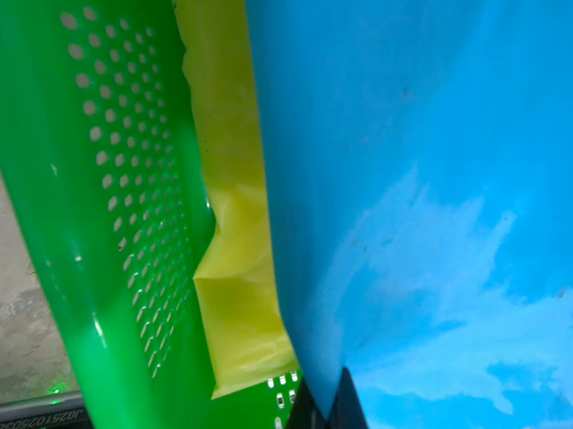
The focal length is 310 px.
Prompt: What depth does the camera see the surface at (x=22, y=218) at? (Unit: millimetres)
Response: 92 millimetres or so.

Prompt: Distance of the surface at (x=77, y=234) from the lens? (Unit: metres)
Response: Around 0.099 metres.

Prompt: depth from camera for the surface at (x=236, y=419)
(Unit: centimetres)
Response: Depth: 17.5 centimetres.

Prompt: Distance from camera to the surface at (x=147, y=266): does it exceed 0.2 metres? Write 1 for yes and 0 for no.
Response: 0

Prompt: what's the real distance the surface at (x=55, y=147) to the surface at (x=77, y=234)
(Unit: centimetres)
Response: I get 2.3 centimetres.

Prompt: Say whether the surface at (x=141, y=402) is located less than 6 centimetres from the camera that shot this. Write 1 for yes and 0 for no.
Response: 0

